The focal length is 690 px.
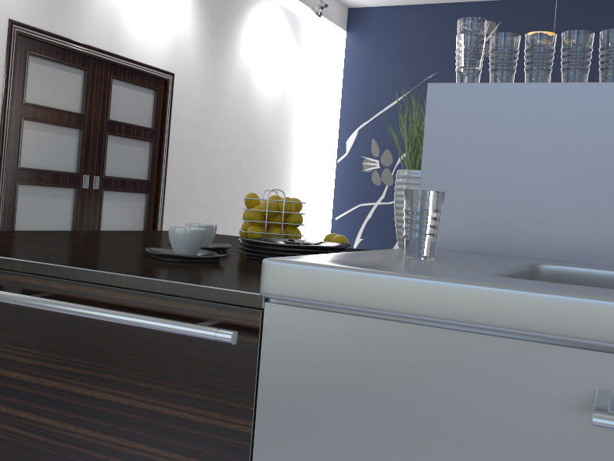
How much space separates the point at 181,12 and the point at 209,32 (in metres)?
0.45

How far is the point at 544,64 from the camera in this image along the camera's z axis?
1533mm

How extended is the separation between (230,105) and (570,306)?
21.2ft

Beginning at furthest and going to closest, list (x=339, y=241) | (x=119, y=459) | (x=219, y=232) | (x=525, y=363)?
(x=219, y=232) → (x=339, y=241) → (x=119, y=459) → (x=525, y=363)

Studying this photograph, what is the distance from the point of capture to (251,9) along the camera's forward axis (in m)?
7.22

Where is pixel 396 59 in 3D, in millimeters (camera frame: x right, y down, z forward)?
(1099, -2083, 8363)

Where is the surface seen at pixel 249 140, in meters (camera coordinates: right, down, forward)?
(-0.61, -0.96, 7.42)

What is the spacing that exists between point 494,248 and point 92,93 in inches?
176

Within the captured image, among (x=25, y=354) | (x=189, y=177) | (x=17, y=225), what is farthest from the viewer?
(x=189, y=177)

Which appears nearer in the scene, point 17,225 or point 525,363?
point 525,363

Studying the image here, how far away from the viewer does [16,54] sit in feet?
15.4

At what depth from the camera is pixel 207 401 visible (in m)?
1.06

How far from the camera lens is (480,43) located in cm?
160

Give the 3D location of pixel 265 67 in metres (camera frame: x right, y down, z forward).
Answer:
(-0.45, -1.79, 7.58)

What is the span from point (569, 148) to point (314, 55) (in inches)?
291

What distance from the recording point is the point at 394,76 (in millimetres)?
8373

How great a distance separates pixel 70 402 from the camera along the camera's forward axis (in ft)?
3.88

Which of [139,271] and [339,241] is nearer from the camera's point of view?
[139,271]

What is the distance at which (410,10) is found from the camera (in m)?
8.28

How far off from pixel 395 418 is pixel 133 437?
45 centimetres

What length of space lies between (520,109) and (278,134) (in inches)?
258

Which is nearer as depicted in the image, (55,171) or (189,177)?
(55,171)

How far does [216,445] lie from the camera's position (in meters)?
1.05
